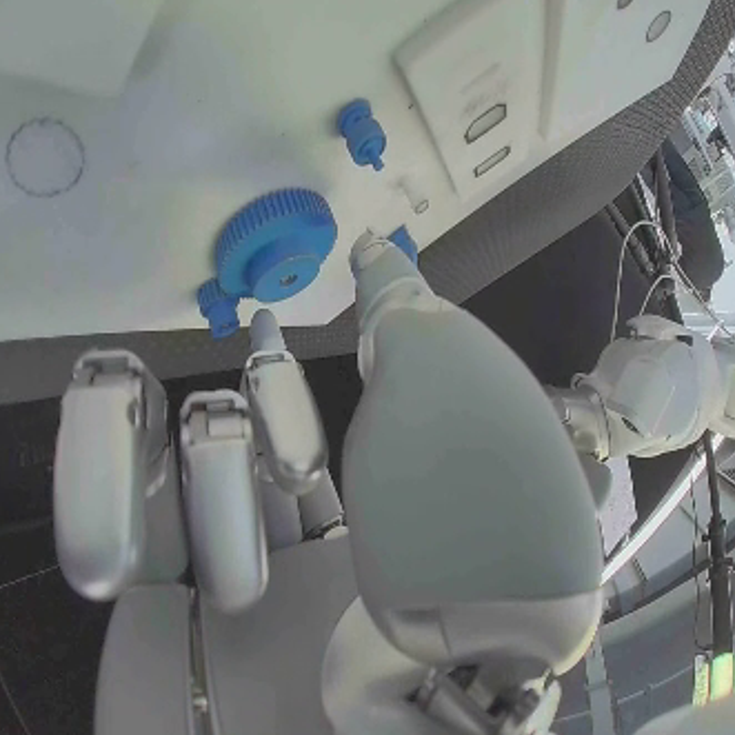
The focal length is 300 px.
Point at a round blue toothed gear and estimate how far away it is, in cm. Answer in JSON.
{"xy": [269, 249], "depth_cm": 12.4}
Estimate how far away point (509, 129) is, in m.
0.13
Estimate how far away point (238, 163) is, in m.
0.09
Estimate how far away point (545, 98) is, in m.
0.12
